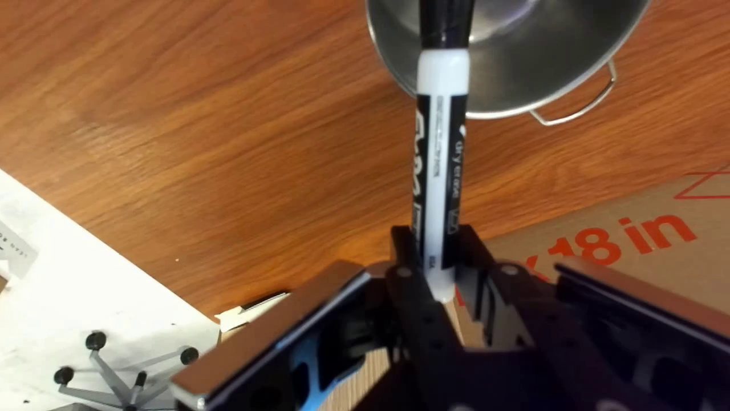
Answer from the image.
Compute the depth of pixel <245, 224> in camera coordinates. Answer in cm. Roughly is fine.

29cm

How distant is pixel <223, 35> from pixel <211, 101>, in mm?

39mm

